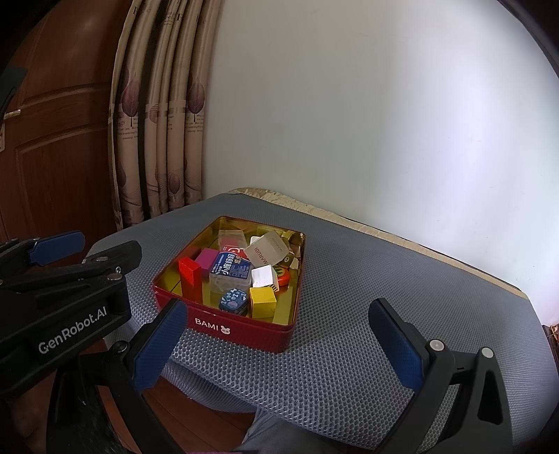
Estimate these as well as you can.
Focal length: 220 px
<question>Depth estimate for the blue label at x=230, y=273, please. A rough figure will do. Say it as you would aloud.</question>
<answer>thirty centimetres</answer>
<question>The spot at pixel x=427, y=211 — depth? A rough figure will do. Say it as you would aloud.</question>
<answer>fifty-six centimetres</answer>
<question>The red block at x=190, y=276 is how far from the camera? A rough figure will do. Say it as you would aloud.</question>
<answer>twenty-six centimetres</answer>
<question>Identify the one closer to the camera: the yellow cube at x=262, y=301 or the beige box at x=267, y=253.</question>
<answer>the yellow cube</answer>
